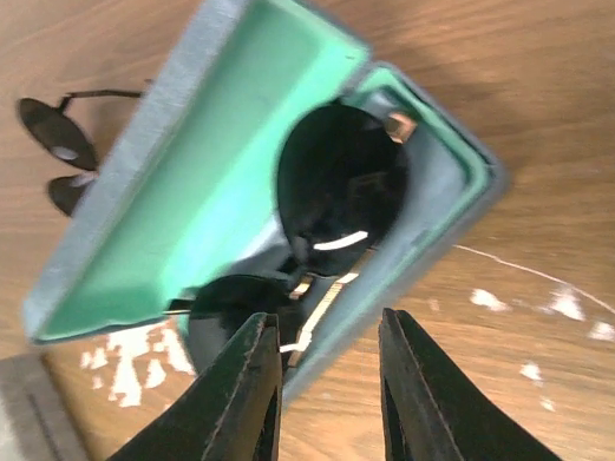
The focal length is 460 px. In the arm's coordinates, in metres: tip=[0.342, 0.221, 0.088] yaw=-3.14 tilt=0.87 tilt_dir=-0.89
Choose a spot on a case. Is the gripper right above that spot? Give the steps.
Case: at (177, 213)
Going straight down, the gripper lands at: (467, 308)
Offset right in the image: about -0.100 m
Offset up in the image: about 0.035 m
Image right, in the arm's axes = (cos(yaw), sin(yaw)) = (cos(-3.14), sin(-3.14)) = (-1.000, -0.002)
Image up, in the arm's axes = (-sin(yaw), cos(yaw)) = (0.002, -1.000)
Move = offset right * image right + offset up * image up = -0.100 * (-1.000, -0.002) + 0.035 * (0.002, -1.000) = (0.100, -0.035) m
Goal = tip + move = (0.342, 0.221) + (0.100, -0.035) = (0.442, 0.186) m
Length of the move = sqrt(0.100^2 + (-0.035)^2) = 0.106 m
Lined up (within 0.02 m)? 0.106 >= 0.02, so no
